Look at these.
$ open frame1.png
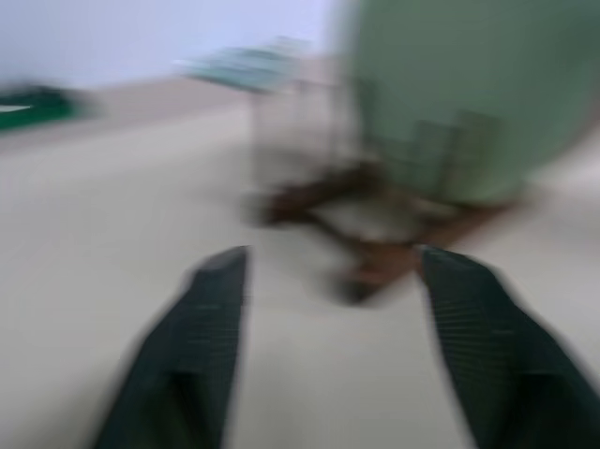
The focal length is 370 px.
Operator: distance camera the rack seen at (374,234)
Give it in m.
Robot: 0.264 m
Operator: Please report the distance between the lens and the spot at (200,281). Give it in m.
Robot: 0.078 m
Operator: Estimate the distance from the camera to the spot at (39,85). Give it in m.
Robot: 0.488 m
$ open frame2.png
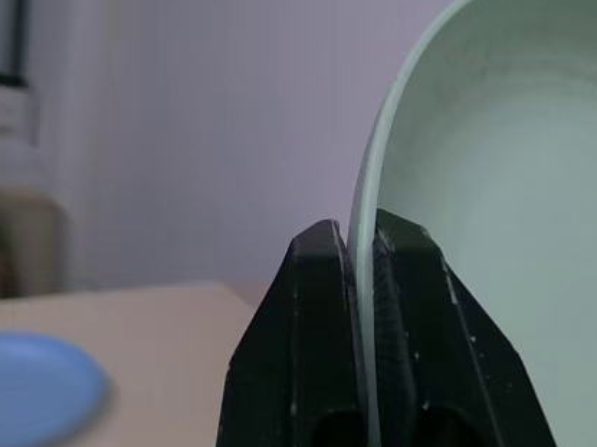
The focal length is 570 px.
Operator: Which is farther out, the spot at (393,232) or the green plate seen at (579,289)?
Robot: the green plate seen at (579,289)
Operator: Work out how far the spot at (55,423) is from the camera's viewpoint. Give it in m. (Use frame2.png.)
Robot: 0.510 m
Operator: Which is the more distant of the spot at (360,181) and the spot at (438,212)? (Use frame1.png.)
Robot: the spot at (360,181)
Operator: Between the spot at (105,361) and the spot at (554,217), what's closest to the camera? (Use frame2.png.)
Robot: the spot at (554,217)
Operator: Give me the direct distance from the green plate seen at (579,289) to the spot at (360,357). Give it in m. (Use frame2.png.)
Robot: 0.089 m
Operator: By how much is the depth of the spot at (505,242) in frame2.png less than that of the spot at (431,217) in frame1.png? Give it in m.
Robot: 0.132 m
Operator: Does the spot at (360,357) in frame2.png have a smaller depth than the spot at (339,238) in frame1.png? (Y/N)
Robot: Y
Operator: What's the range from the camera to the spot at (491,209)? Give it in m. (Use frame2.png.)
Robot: 0.132 m
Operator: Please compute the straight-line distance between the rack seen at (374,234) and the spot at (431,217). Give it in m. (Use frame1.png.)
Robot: 0.043 m
